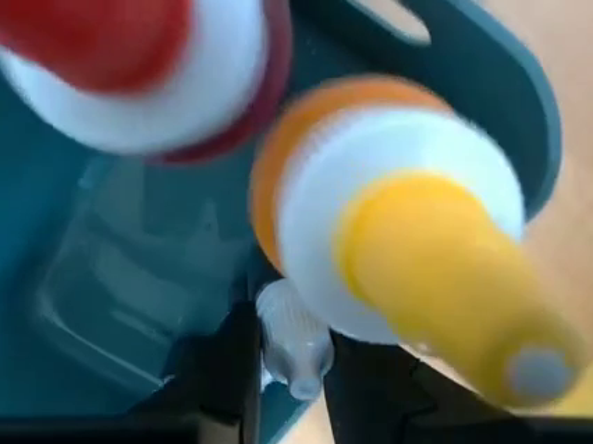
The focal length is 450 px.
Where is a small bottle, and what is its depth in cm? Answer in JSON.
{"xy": [387, 213], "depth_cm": 4.2}
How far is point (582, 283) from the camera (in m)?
0.151
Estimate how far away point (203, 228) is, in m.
0.151
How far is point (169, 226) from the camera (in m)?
0.151
